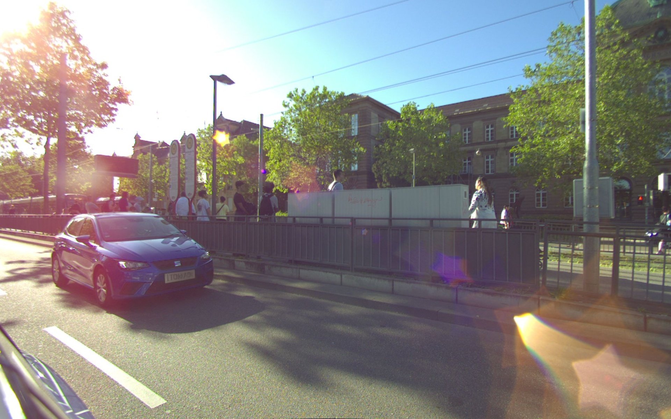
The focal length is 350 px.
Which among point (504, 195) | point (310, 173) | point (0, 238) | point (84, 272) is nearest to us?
point (84, 272)

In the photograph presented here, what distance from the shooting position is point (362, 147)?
44.9 metres

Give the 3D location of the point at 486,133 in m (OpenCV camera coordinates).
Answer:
(23.54, -10.94, 52.53)

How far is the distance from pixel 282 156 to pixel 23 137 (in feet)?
66.9

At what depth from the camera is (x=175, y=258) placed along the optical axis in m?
6.02

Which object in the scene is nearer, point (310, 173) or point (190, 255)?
point (190, 255)

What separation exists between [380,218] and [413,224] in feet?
1.87

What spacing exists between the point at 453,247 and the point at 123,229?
7452 millimetres

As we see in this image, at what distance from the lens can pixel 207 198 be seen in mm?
10133

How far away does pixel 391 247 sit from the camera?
5.63m

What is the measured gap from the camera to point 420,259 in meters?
5.31

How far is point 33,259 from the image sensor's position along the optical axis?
1099cm

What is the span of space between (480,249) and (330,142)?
35708mm

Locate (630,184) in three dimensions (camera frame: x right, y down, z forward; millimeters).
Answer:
(38726, -3041, 44961)

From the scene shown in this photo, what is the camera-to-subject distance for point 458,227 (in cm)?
500

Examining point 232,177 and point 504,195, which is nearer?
point 504,195

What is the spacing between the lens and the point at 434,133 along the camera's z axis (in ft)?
97.3

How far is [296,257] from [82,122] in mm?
19524

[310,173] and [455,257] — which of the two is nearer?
[455,257]

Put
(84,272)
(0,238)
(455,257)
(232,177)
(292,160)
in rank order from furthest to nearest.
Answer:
(232,177), (292,160), (0,238), (84,272), (455,257)

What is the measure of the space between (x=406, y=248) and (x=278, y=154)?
103 ft

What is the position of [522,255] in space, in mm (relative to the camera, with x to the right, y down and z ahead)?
(2477, 592, 4492)

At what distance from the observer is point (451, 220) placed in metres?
5.17
